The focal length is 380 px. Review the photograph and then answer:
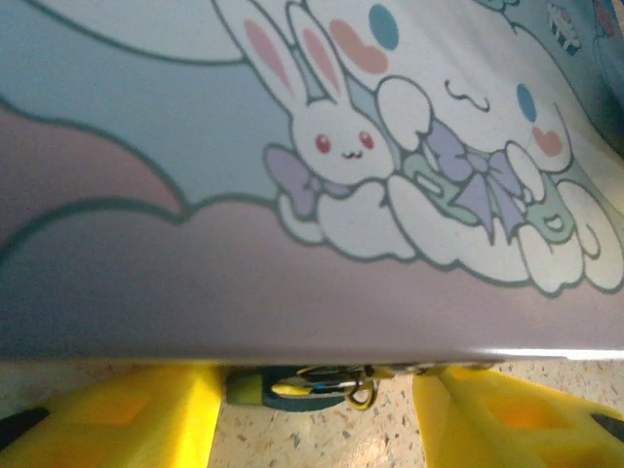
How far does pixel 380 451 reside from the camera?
11.7cm

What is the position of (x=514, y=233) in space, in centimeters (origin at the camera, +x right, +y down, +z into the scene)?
(3.1, 0.0, 5.7)

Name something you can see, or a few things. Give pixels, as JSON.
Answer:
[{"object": "thin silvery ring", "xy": [365, 395]}]

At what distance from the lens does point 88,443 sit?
5.8 cm

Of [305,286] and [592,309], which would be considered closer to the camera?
[305,286]

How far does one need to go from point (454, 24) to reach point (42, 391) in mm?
110

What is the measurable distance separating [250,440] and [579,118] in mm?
110

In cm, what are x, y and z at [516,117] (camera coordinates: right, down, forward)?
(3.7, -2.1, 6.8)

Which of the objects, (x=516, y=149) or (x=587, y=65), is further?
(x=587, y=65)

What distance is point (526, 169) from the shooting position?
0.211 ft

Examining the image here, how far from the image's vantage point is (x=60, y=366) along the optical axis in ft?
0.277

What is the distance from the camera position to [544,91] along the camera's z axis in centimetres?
7.6

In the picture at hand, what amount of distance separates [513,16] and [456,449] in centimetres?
8.6

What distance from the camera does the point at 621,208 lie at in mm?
79

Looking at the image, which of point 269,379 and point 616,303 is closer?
point 616,303

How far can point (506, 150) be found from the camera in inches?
2.48

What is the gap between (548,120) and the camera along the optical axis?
7.4cm

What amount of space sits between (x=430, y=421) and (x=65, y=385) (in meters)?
0.081
